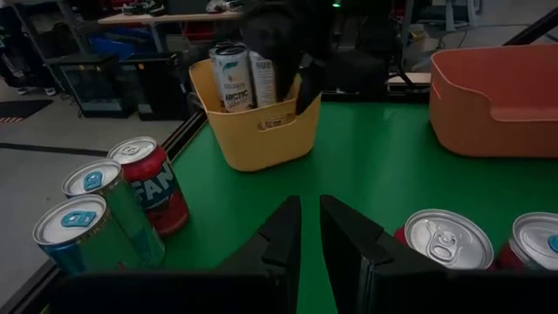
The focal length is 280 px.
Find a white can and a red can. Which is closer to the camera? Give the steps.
White can: pixel (231, 56), depth ≈ 43.7 cm
Red can: pixel (140, 155), depth ≈ 31.2 cm
Comparison: 31.2 < 43.7
Closer: red can
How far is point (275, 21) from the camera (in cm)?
26.3
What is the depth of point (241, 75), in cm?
45.2
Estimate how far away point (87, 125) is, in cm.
255.7
